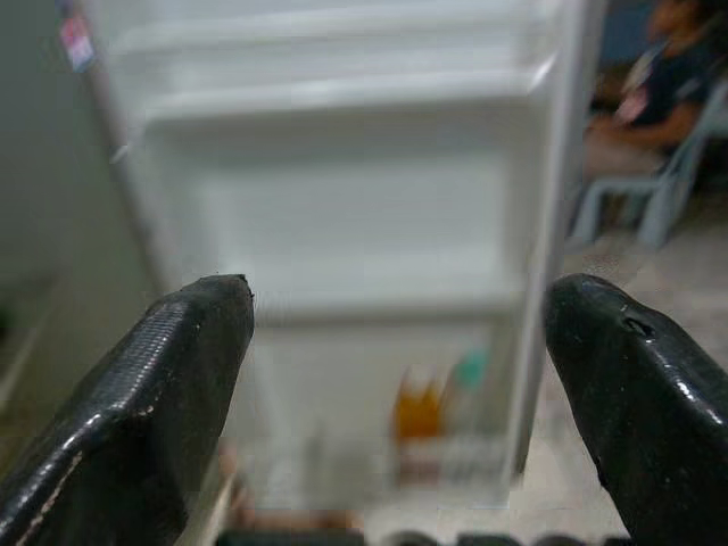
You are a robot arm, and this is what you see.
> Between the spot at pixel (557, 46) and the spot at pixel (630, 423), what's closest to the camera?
the spot at pixel (630, 423)
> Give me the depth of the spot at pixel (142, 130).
about 430 millimeters
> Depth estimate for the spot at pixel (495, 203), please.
about 468 millimeters
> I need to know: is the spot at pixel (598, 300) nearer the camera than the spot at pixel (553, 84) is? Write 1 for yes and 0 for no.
1
